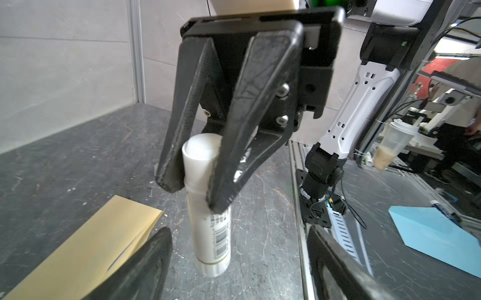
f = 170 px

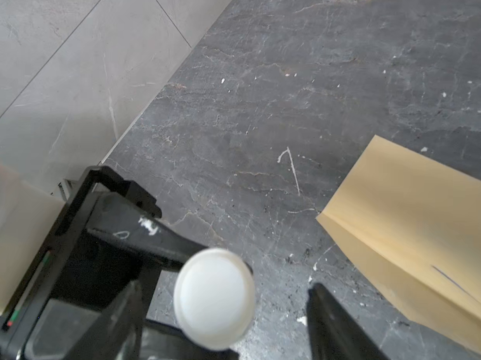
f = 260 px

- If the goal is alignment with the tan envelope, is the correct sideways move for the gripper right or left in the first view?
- Left
